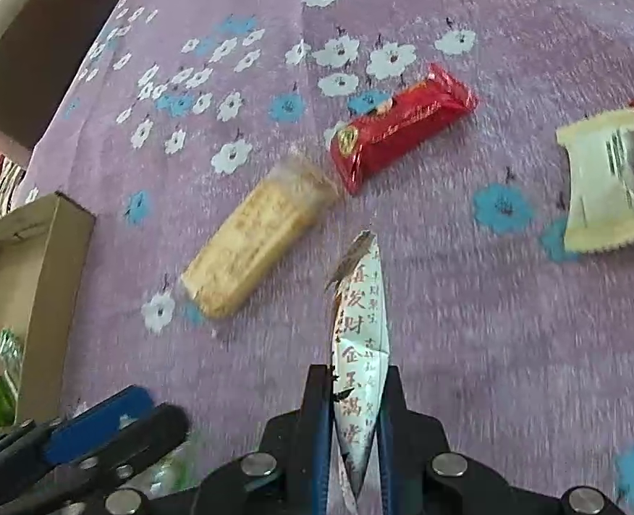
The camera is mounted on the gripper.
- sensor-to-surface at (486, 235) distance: 15.5 centimetres
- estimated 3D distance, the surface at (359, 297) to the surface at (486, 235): 6.4 centimetres
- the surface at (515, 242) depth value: 14.8 centimetres
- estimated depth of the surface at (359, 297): 11.9 centimetres
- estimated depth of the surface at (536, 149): 15.5 centimetres
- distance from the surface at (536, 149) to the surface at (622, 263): 5.6 centimetres
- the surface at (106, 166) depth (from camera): 32.6 centimetres
